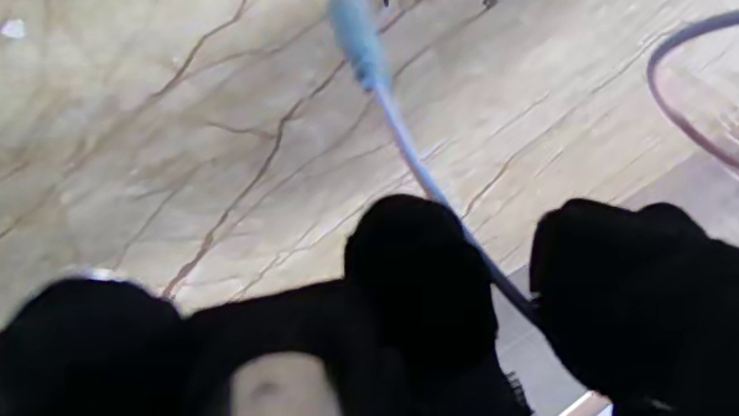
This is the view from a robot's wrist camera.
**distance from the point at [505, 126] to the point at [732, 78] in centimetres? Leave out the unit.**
29

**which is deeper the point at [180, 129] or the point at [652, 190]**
point at [652, 190]

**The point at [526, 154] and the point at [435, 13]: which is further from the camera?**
point at [526, 154]

